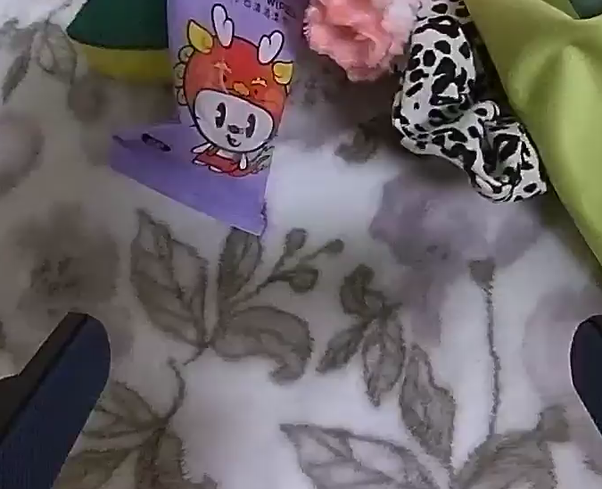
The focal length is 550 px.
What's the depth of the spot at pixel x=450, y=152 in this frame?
Approx. 15.0 centimetres.
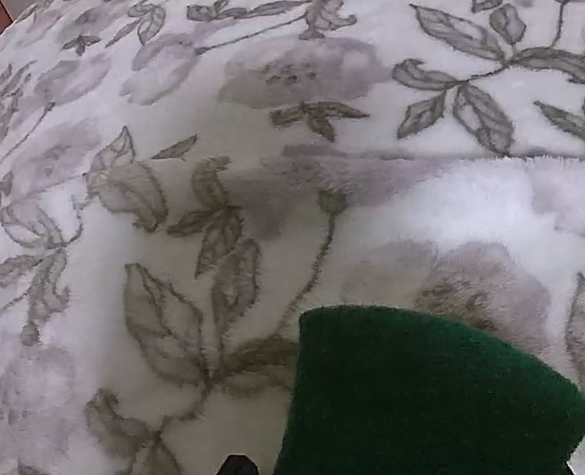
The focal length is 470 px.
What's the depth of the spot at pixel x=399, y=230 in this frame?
Approx. 14.8 centimetres.
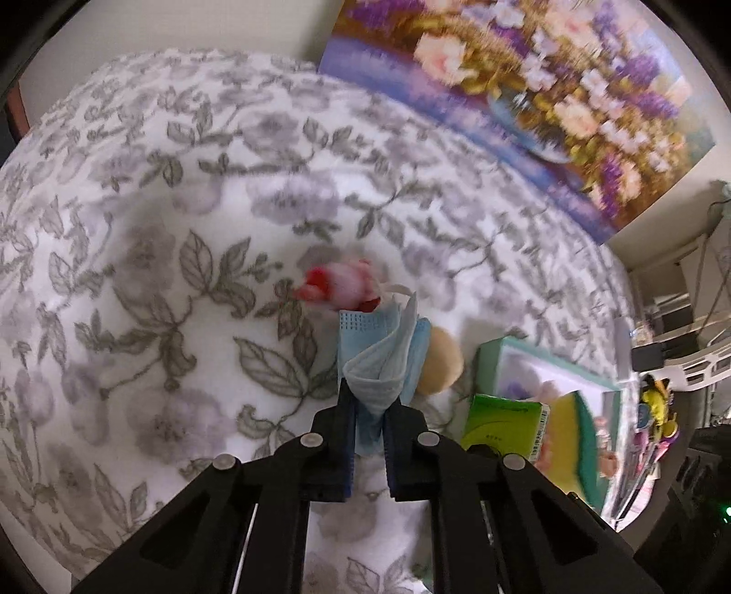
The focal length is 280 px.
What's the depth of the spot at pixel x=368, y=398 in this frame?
Approx. 10.1 centimetres.
